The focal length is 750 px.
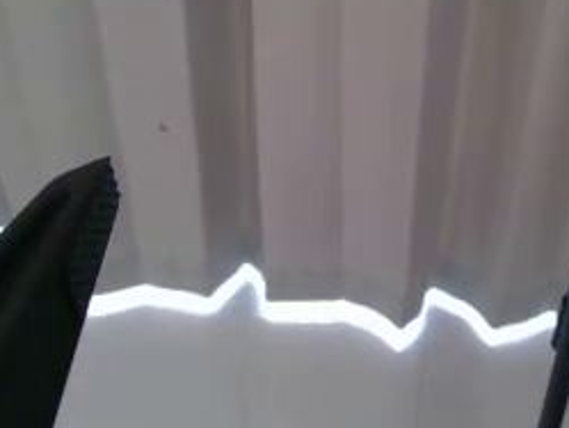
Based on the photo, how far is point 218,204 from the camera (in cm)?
130.1

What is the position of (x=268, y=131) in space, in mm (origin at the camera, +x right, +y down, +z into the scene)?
(-22, -129, 1182)

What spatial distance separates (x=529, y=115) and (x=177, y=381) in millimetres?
713

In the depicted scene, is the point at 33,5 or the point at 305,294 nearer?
the point at 33,5

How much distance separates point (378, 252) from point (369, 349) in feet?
0.585

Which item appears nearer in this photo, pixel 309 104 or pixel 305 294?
pixel 309 104

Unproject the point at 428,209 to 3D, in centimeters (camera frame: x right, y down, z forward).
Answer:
(24.2, -0.6, 122.8)

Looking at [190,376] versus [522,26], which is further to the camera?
[190,376]

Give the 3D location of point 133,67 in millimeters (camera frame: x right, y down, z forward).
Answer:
(-224, -220, 1140)

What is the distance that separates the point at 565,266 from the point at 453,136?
1.040ft

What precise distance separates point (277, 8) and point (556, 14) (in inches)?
15.38

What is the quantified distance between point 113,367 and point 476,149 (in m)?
0.707

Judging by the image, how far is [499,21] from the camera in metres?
1.047

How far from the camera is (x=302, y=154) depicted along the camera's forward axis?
1.193 meters

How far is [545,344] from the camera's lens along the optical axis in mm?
1295

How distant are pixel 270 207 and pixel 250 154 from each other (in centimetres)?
10.1

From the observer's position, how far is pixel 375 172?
1171 mm

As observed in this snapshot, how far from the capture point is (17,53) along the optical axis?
46.39 inches

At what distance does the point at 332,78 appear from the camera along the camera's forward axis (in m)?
1.108

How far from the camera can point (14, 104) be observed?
49.60 inches

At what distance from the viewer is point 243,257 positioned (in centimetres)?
139.0
